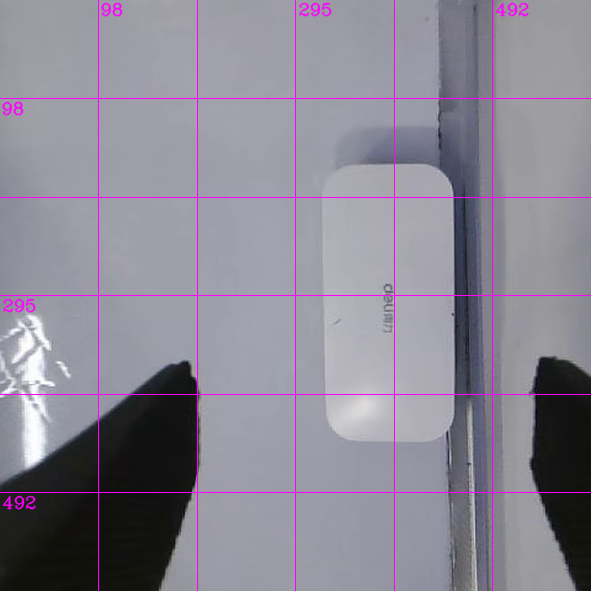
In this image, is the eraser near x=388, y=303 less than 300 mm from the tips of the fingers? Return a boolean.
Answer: true
